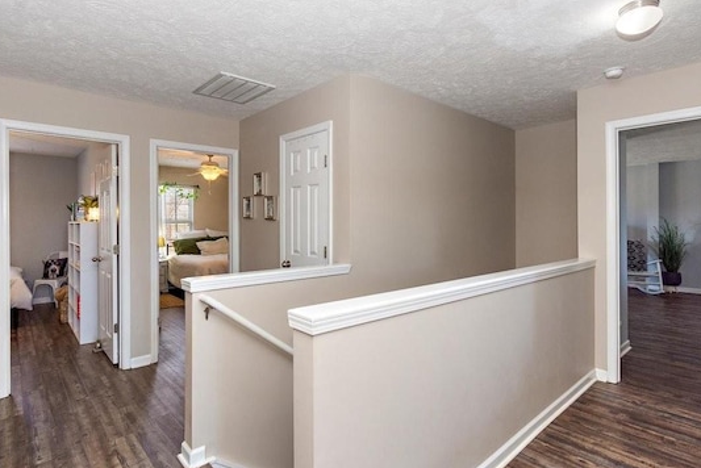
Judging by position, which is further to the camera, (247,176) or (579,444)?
(247,176)

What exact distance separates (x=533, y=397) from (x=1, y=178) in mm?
4021

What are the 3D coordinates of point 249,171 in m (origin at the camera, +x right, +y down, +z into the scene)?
(-1.06, -0.65, 4.08)

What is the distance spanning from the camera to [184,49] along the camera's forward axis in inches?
96.2

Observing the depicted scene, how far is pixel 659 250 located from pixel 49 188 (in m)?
10.5

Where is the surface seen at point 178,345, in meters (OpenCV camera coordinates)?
(-1.84, 1.18, 4.23)

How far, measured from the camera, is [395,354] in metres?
1.58

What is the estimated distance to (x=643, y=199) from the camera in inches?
281

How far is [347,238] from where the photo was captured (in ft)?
9.65

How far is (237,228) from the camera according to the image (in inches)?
167

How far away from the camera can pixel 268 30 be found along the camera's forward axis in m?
2.22

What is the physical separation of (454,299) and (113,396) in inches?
108

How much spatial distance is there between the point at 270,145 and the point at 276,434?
8.07ft

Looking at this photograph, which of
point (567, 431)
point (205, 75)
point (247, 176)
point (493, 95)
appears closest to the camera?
point (567, 431)

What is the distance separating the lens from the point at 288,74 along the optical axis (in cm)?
289

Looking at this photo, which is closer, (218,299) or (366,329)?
(366,329)

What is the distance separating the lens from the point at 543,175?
4.58 m

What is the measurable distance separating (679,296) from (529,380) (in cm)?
590

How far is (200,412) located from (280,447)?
26.8 inches

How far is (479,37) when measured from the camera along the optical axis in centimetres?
233

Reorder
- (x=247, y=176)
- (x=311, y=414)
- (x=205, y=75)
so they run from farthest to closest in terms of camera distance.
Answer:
(x=247, y=176) > (x=205, y=75) > (x=311, y=414)

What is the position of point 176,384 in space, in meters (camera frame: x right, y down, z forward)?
(-1.42, 1.23, 3.26)

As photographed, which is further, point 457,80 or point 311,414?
point 457,80
